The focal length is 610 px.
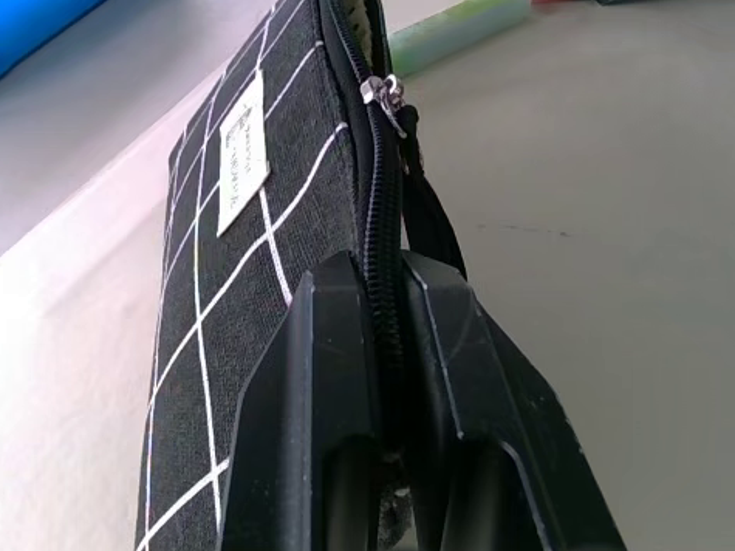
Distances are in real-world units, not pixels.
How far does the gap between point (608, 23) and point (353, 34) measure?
190 millimetres

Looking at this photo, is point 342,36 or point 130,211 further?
point 130,211

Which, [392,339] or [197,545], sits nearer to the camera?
[392,339]

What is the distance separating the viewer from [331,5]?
0.502ft

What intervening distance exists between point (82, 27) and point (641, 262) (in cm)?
43.9

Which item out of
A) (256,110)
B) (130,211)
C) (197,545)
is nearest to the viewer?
(197,545)

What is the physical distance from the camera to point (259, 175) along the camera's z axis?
155 mm

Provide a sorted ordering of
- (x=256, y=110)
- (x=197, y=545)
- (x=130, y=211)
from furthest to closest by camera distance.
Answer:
(x=130, y=211)
(x=256, y=110)
(x=197, y=545)

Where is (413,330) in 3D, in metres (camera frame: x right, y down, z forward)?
(0.006, 0.007, 0.075)

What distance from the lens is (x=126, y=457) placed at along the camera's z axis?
7.35 inches

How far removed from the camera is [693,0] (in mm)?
282

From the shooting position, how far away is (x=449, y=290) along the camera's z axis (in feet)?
0.26

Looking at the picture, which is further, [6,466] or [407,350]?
[6,466]

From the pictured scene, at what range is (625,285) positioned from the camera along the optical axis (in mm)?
188

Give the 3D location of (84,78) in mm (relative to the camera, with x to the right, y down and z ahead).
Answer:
(-188, -131, 383)

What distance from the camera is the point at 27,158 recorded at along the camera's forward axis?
0.32 m

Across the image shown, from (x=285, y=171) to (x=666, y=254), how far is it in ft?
0.41

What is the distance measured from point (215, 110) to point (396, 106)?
0.10 meters

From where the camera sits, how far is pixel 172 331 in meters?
0.17

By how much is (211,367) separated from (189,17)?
13.72 inches

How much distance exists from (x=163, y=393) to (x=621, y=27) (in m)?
0.26

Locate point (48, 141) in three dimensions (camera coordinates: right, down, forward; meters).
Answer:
(-0.184, -0.077, 0.333)

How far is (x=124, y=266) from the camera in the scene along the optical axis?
0.805 feet
